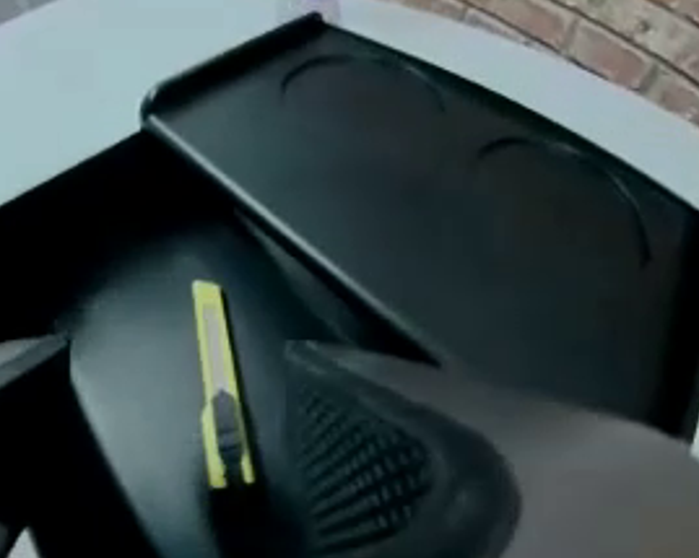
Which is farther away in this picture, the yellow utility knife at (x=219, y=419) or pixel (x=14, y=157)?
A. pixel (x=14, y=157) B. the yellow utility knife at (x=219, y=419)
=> A. pixel (x=14, y=157)
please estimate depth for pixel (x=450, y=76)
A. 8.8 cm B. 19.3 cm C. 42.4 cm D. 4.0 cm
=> B. 19.3 cm
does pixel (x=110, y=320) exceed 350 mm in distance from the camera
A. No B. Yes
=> A. No
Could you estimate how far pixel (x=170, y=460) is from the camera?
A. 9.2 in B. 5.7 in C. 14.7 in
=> B. 5.7 in
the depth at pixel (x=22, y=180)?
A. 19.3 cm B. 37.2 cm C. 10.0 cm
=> A. 19.3 cm
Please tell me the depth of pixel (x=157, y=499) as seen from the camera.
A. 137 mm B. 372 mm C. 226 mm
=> A. 137 mm
